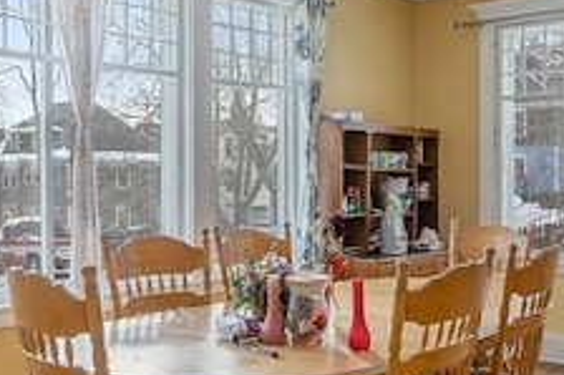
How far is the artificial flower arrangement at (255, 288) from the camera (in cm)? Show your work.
Edge pixels: (260, 257), (260, 322)
True span ≈ 21.3 cm
Span in the image = 322 − 257 = 65 px
Focal length ≈ 760 px
Distance from the camera = focal length × true span / span in the image = 760 × 21.3 / 65 = 249.0 cm
